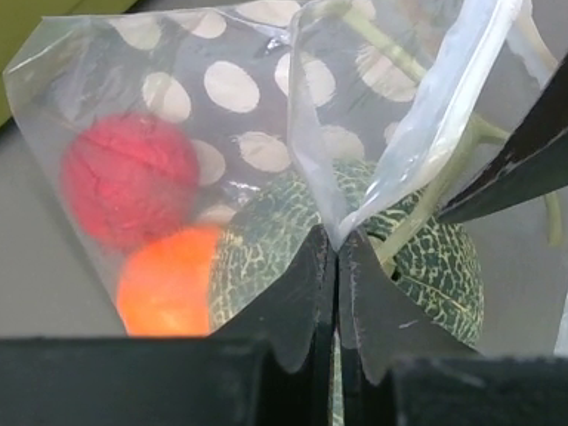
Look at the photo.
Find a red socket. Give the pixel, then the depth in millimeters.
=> no red socket in this image
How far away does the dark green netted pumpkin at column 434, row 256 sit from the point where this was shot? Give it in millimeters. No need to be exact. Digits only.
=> 206
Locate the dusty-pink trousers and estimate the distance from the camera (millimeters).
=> not in frame
